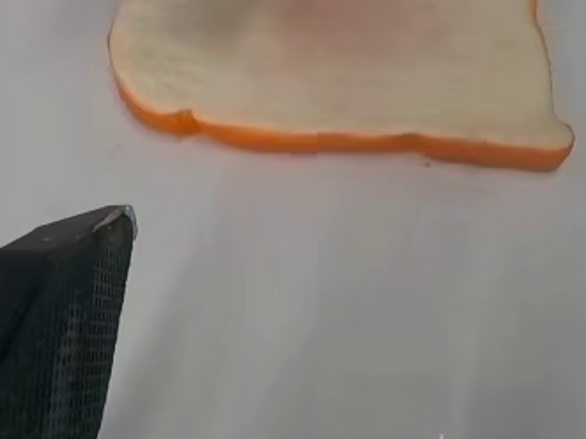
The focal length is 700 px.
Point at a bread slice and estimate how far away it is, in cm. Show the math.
Location: (326, 29)
Edge pixels: (110, 37), (542, 40)
Size in pixels = √((542 - 110)² + (40 - 37)²) = 432 px
Real size ≈ 13.1 cm
Depth = focal length × real size / size in pixels = 700 × 13.1 / 432 = 21.2 cm
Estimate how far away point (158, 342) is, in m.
0.166
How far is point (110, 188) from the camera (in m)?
0.195
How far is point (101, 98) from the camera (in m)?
0.217
